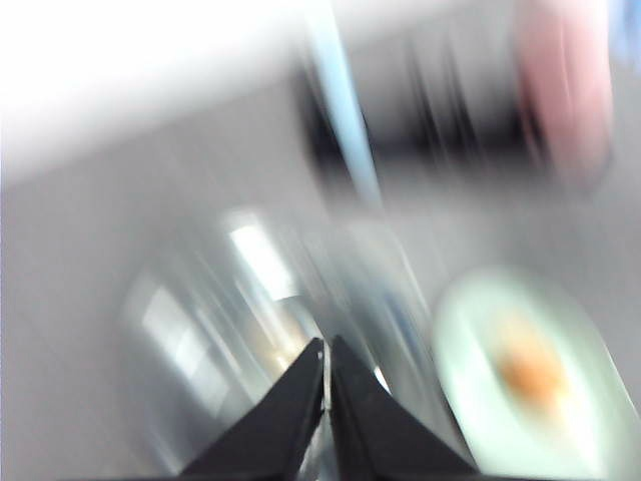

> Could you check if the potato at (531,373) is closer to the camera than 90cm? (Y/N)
Y.
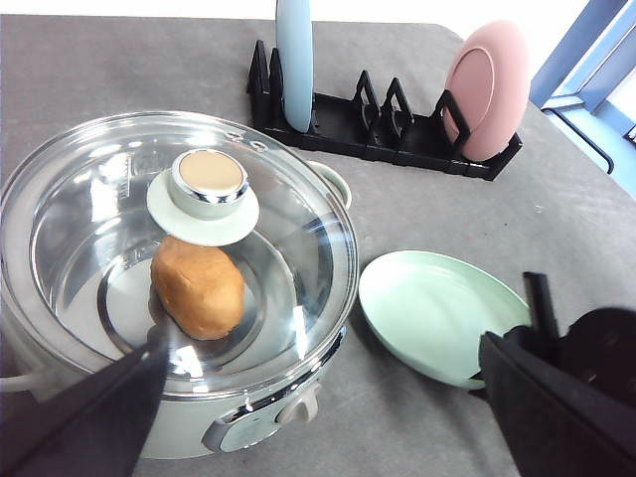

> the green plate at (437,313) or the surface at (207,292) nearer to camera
The surface at (207,292).
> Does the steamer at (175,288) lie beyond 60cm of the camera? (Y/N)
N.
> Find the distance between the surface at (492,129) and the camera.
64.8cm.
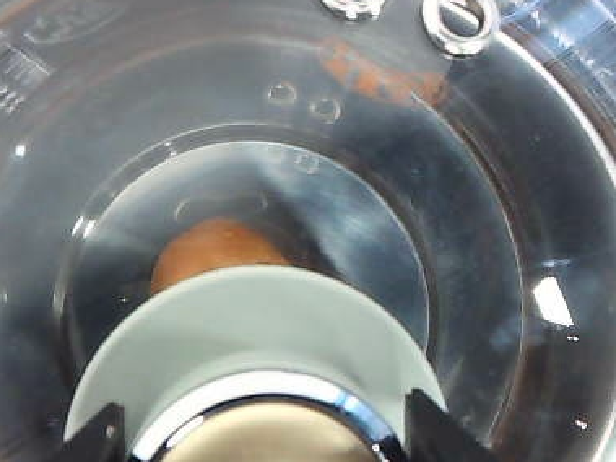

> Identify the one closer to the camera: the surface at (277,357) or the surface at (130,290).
The surface at (277,357).
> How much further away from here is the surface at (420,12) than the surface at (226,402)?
8.3cm.
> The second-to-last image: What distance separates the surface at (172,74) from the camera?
65.1cm.
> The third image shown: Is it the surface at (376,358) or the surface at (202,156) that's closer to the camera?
The surface at (376,358).
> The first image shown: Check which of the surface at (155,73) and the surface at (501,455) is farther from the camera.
The surface at (155,73).
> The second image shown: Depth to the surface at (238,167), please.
29.2cm.
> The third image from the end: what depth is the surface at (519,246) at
64.2cm.
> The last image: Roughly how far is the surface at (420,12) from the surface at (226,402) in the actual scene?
11.5cm.
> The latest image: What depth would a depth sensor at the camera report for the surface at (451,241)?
25.6cm.
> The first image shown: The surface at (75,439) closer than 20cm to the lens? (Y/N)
N.
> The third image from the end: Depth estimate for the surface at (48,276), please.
57.4cm.
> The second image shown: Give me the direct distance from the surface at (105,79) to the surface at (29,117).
11.8cm.
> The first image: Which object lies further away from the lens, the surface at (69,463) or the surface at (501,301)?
The surface at (501,301).
